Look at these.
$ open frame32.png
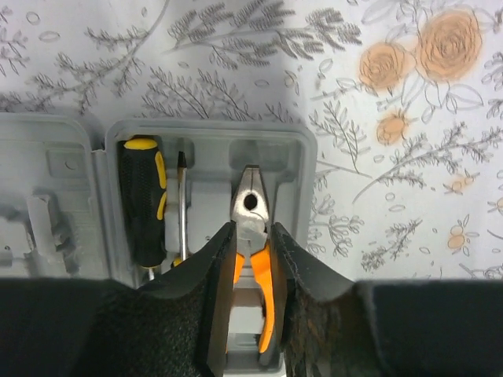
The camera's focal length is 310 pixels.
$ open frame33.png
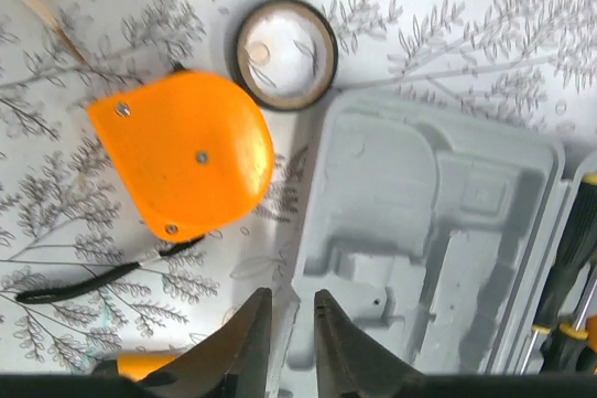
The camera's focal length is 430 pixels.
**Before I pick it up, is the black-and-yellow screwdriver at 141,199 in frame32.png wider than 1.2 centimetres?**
yes

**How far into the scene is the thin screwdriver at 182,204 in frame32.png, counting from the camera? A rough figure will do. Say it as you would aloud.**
nineteen centimetres

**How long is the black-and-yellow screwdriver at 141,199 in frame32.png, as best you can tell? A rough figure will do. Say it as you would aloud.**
nine centimetres

